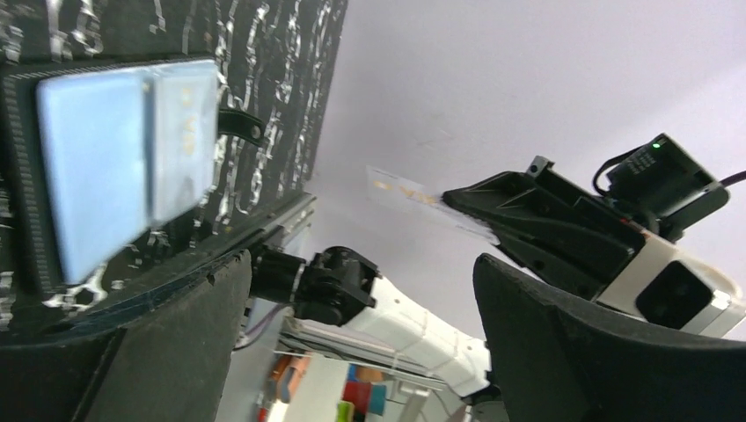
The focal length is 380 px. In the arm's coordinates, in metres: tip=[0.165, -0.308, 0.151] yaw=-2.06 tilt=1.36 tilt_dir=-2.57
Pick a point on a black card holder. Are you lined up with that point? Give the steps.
Black card holder: at (22, 160)
Spot straight below the gripper: (47, 180)
Gap right in the image ≈ 0.005 m (as if seen from straight overhead; perspective puts the point's pixel left of the landing spot)
Gap up in the image ≈ 0.010 m
Image right, in the arm's axes = (cos(yaw), sin(yaw)) = (cos(-2.06), sin(-2.06)) = (-0.470, -0.883)
Image up, in the arm's axes = (-sin(yaw), cos(yaw)) = (0.883, -0.470)
Move = gap right × image right + gap up × image up = 0.005 × (-0.470, -0.883) + 0.010 × (0.883, -0.470) = (0.006, -0.009) m
Target = tip + move = (0.165, -0.308) + (0.006, -0.009) = (0.171, -0.317) m
Length of the move = √(0.006² + (-0.009)²) = 0.011 m
Lined up (within 0.02 m)? 0.011 < 0.02, so yes
